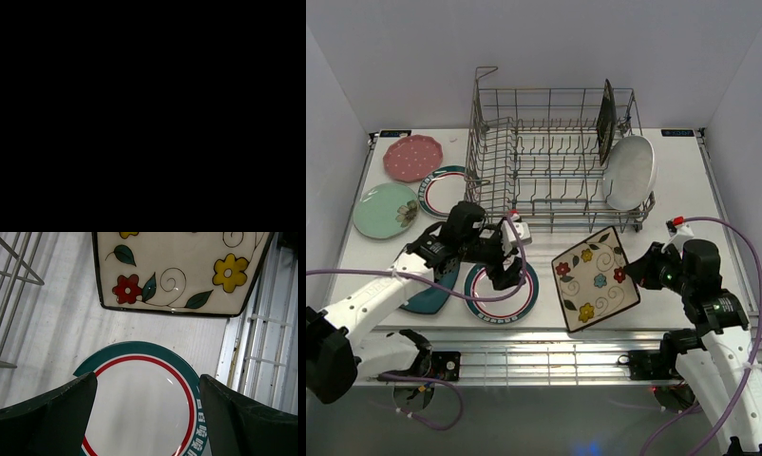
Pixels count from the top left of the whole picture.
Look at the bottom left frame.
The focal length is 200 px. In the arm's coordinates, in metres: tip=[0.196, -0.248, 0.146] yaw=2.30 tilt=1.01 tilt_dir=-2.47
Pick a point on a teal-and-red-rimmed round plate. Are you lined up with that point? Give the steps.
Teal-and-red-rimmed round plate: pixel (143, 415)
Where the gripper would land if it went straight down: (142, 379)
Offset right in the image ≈ 0.002 m
Offset up in the image ≈ -0.050 m
Image right, in the arm's axes = (cos(yaw), sin(yaw)) = (cos(2.30), sin(2.30)) = (-0.666, 0.746)
Image up, in the arm's axes = (-sin(yaw), cos(yaw)) = (-0.746, -0.666)
Move = offset right × image right + offset up × image up = 0.002 × (-0.666, 0.746) + (-0.050) × (-0.746, -0.666) = (0.036, 0.035) m
Goal = tip + move = (0.196, -0.248) + (0.036, 0.035) = (0.232, -0.213) m
Distance to move = √(0.036² + 0.035²) = 0.050 m
Lined up (within 0.02 m)? 0.050 ≥ 0.02, so no
